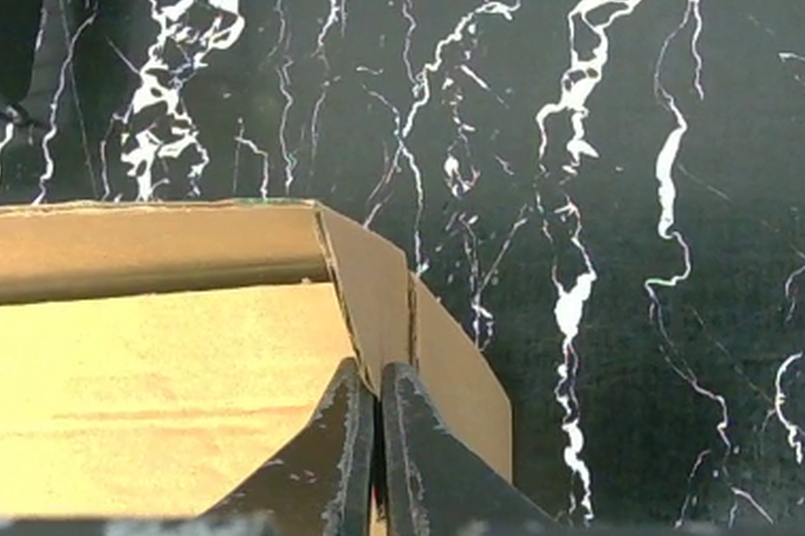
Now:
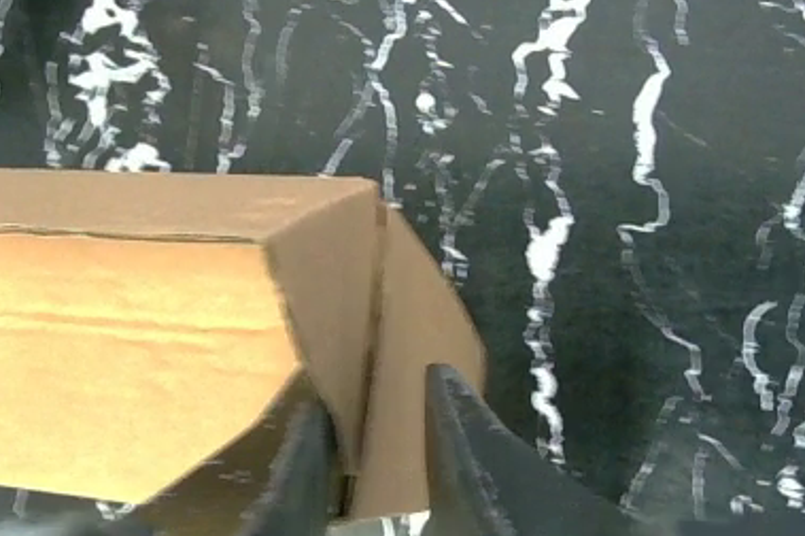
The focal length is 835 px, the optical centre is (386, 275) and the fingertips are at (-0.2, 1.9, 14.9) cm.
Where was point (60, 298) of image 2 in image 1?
[109, 395]
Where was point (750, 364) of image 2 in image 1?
[783, 416]
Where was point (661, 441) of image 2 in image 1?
[693, 495]
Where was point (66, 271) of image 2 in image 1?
[111, 364]
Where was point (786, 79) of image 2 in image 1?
out of view
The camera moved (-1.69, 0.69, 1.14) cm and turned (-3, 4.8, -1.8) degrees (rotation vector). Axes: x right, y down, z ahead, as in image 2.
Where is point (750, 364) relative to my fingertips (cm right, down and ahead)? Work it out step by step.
In image 1: (783, 416)
Lens distortion: small
Without the rotation = (783, 416) rotated by (3, -4.8, 1.8) degrees = (694, 378)
Disparity in x = 694 − 750 = -56 px
Pixels from centre = 694 − 386 = 308 px
Depth = (focal length × move right − pixels from centre × move ahead) ÷ disparity = (835 × (-1.69) − 308 × 1.14) ÷ (-56) = (-1411.15 − 351.12) ÷ (-56) = -1762.27 ÷ (-56) = 31.5 cm
Right of the camera = (x − centre x) × depth ÷ focal length = (750 − 386) × 31.5 ÷ 835 = 13.7 cm
Down from the camera = (y − centre y) × depth ÷ focal length = (364 − 275) × 31.5 ÷ 835 = 3.4 cm
Offset = (right, down, depth) − fingertips = (13.7, 3.4, 31.5) − (-0.2, 1.9, 14.9) = (13.9, 1.5, 16.6) cm
Between the fingers? no
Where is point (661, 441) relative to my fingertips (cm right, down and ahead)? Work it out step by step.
In image 1: (693, 495)
Lens distortion: small
Without the rotation = (693, 495) rotated by (3, -4.8, 1.8) degrees = (607, 452)
Disparity in x = 607 − 661 = -54 px
Pixels from centre = 607 − 386 = 221 px
Depth = (focal length × move right − pixels from centre × move ahead) ÷ disparity = (835 × (-1.69) − 221 × 1.14) ÷ (-54) = (-1411.15 − 251.94) ÷ (-54) = -1663.09 ÷ (-54) = 30.8 cm
Right of the camera = (x − centre x) × depth ÷ focal length = (661 − 386) × 30.8 ÷ 835 = 10.1 cm
Down from the camera = (y − centre y) × depth ÷ focal length = (441 − 275) × 30.8 ÷ 835 = 6.1 cm
Offset = (right, down, depth) − fingertips = (10.1, 6.1, 30.8) − (-0.2, 1.9, 14.9) = (10.3, 4.2, 15.9) cm
Between the fingers? no
